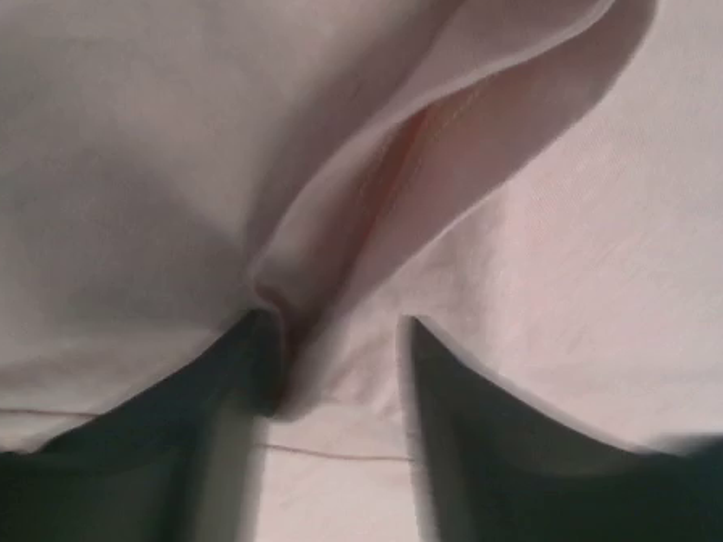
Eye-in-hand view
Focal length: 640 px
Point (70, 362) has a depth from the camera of 152 mm.
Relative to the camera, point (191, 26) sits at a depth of 113 mm.
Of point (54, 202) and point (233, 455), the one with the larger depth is point (54, 202).
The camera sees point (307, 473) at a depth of 205 mm.
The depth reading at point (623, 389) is 224 mm.
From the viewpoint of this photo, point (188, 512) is 73 mm away.
